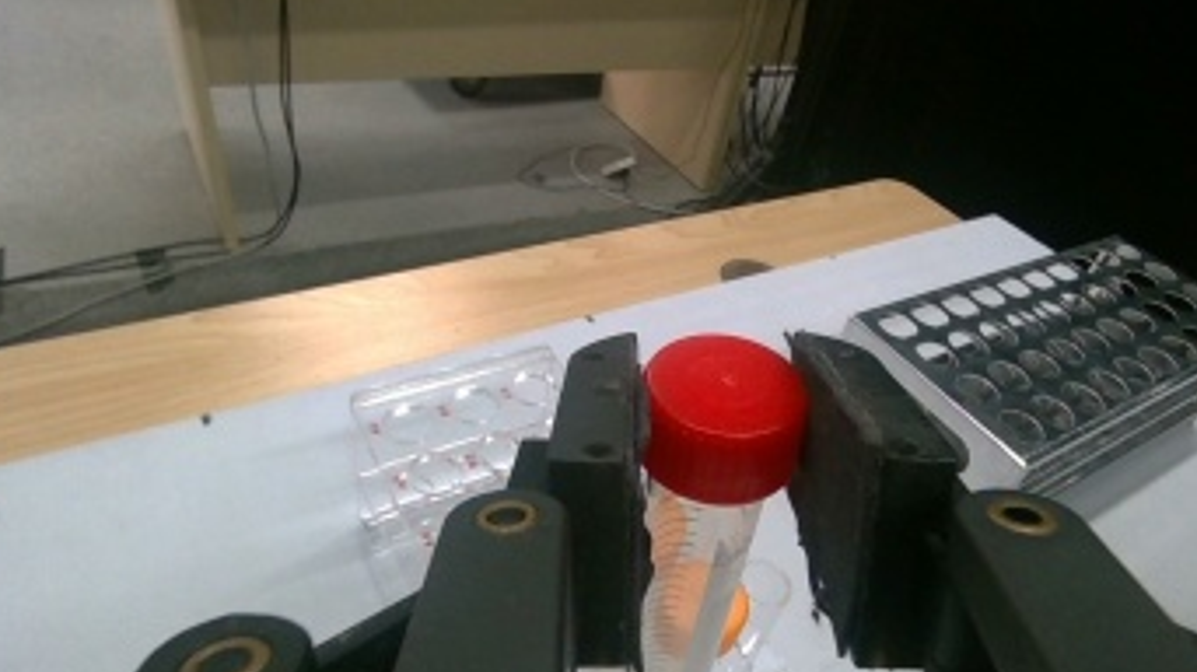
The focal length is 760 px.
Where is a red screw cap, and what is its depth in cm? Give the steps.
Pixel: (757, 404)
Edge pixels: (654, 417), (804, 423)
Span in pixels = sqrt((804 - 654)^2 + (423 - 417)^2) = 150 px
Real span: about 1.9 cm
Distance from the camera = focal length * real span / span in pixels = 760 * 1.9 / 150 = 9.6 cm
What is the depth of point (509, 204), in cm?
182.0
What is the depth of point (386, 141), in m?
1.954
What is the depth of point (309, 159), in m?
1.827
